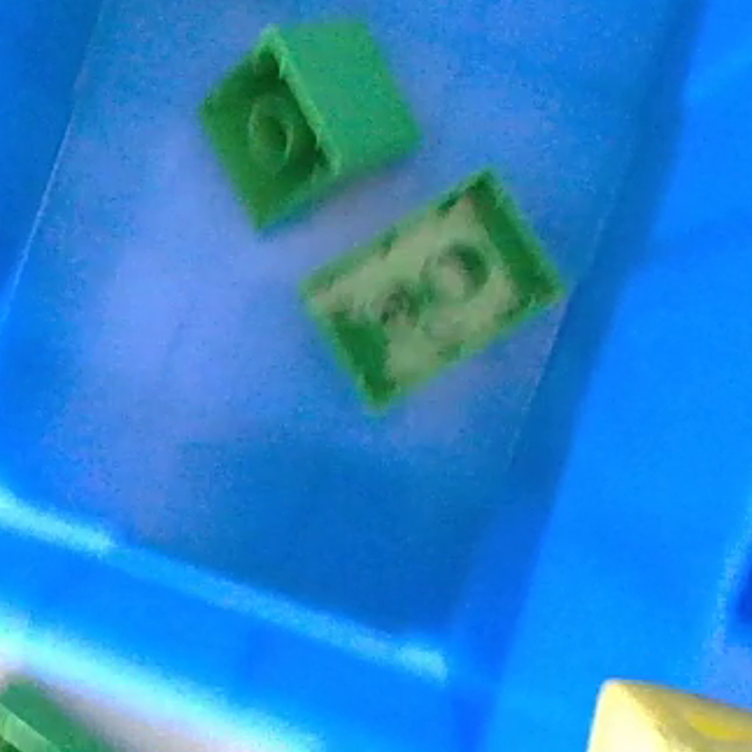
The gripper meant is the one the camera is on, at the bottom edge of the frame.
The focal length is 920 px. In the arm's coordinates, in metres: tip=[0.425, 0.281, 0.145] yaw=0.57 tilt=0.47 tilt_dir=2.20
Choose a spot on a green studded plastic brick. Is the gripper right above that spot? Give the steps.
Green studded plastic brick: pixel (457, 273)
Going straight down, the gripper lands at: (302, 537)
Error right in the picture ≈ 0.033 m
Error up in the picture ≈ 0.059 m
Picture right, in the arm's axes = (cos(yaw), sin(yaw)) = (cos(0.57), sin(0.57)) = (0.842, 0.540)
Picture up, in the arm's axes = (-sin(yaw), cos(yaw)) = (-0.540, 0.842)
Move = error right × picture right + error up × picture up = 0.033 × (0.842, 0.540) + 0.059 × (-0.540, 0.842) = (-0.004, 0.067) m
Goal = tip + move = (0.425, 0.281) + (-0.004, 0.067) = (0.421, 0.348) m
Length of the move = √((-0.004)² + 0.067²) = 0.067 m
Lined up (within 0.02 m)? 0.067 ≥ 0.02, so no
